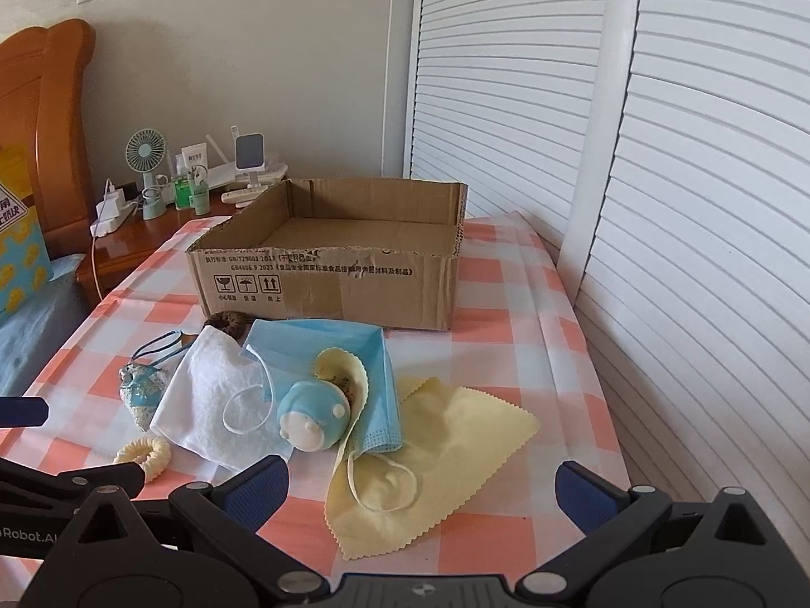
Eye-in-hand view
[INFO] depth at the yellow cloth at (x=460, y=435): 27.2 cm
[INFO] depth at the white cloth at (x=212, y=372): 27.6 cm
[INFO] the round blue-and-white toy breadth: 4.4 cm
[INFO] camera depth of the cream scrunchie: 24.8 cm
